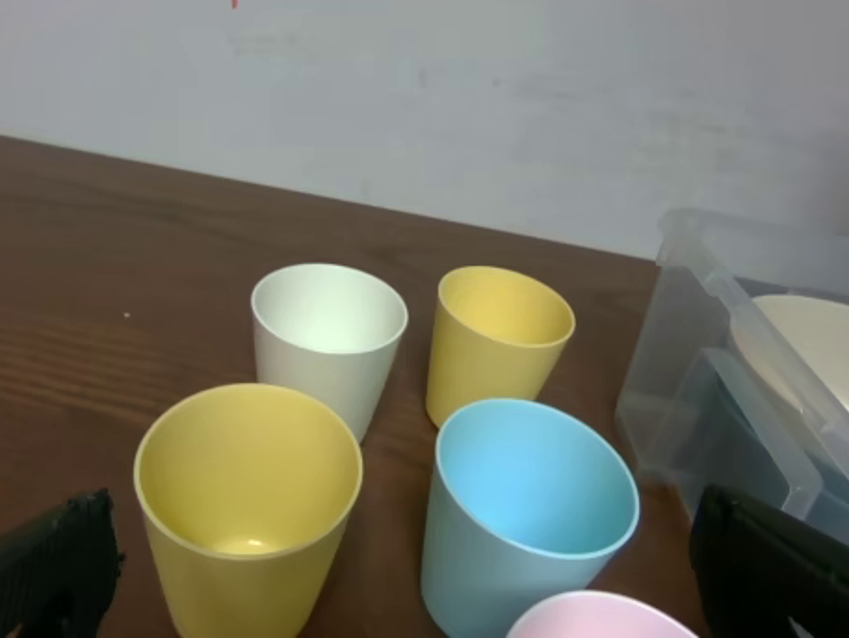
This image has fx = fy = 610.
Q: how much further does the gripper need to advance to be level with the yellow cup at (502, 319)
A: 10.0 inches forward.
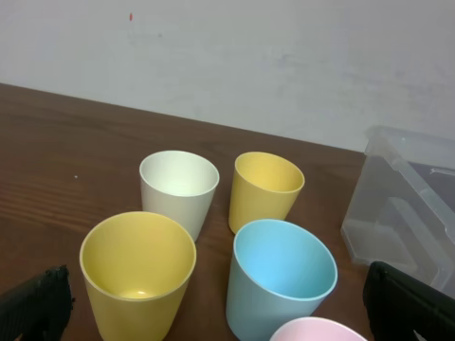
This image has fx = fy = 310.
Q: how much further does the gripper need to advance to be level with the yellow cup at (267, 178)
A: 9.8 inches forward.
